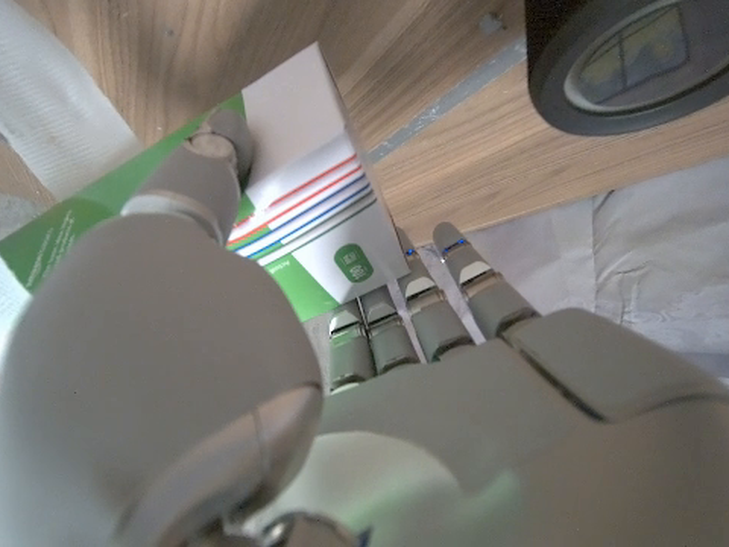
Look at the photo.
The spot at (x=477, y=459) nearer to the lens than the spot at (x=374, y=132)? yes
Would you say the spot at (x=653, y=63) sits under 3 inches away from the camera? no
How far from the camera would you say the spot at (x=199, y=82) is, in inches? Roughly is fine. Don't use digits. eleven inches
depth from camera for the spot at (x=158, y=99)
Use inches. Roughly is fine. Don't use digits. twelve inches
